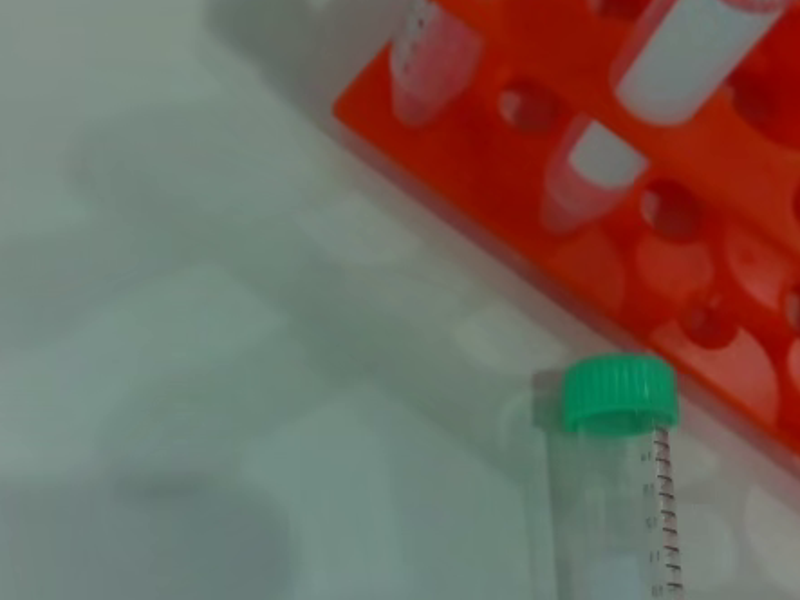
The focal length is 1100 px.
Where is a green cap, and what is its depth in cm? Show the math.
Position in the image: (616, 394)
Opposite edges: (564, 394), (676, 394)
Apparent size = 676 - 564 = 112 px
True size: about 2.0 cm
Distance = focal length * true size / apparent size = 1100 * 2.0 / 112 = 19.6 cm
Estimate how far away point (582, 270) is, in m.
0.215
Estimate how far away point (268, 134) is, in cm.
21.9
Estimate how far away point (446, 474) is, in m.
0.204
